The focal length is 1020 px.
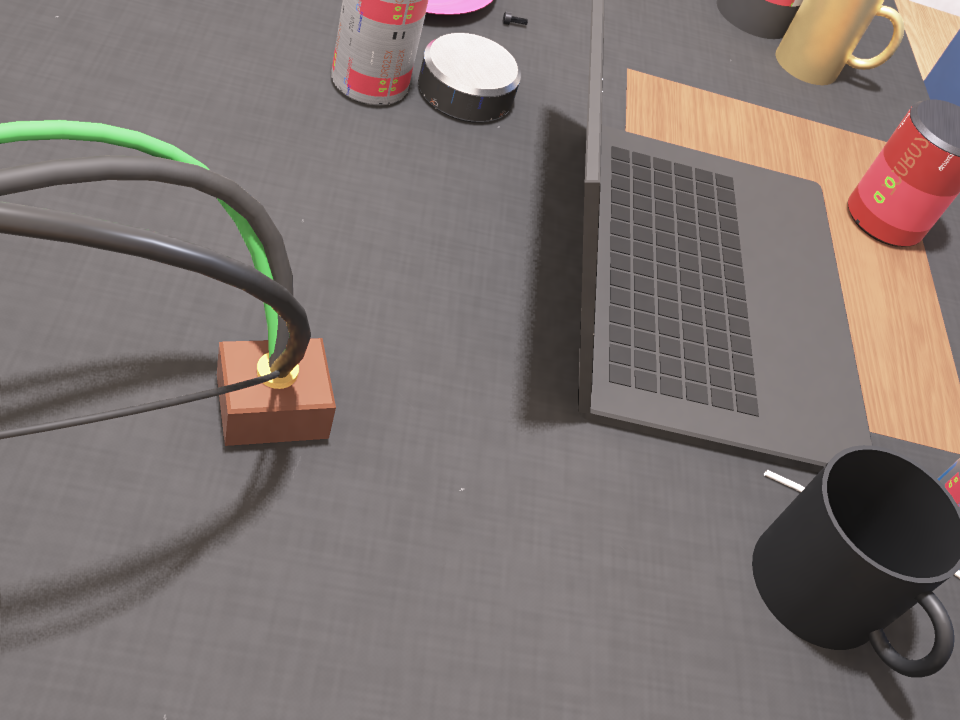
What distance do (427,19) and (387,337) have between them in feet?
1.29

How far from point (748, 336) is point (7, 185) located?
51.8cm

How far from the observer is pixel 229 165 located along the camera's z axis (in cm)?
76.4

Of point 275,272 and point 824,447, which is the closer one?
point 275,272

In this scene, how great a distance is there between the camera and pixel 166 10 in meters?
0.86

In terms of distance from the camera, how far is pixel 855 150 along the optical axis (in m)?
0.99

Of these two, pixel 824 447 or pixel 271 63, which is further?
pixel 271 63

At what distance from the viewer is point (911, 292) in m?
0.87

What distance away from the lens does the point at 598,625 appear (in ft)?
1.96

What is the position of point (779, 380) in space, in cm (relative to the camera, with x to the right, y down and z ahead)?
(22.0, 1.5, 74.6)

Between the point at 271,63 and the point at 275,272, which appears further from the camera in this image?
the point at 271,63

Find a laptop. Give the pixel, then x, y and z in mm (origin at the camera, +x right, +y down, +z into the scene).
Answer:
[710,300], at (177, -46, 781)

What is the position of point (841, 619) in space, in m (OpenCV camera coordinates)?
(0.213, 0.153, 0.599)

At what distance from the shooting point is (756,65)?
41.05 inches

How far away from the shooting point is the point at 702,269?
80.2 cm

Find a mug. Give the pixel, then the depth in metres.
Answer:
(846, 581), 0.577 metres

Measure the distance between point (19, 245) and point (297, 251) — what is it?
0.18 metres

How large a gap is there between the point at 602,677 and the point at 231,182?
34.3 centimetres

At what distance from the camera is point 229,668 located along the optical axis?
0.53 m
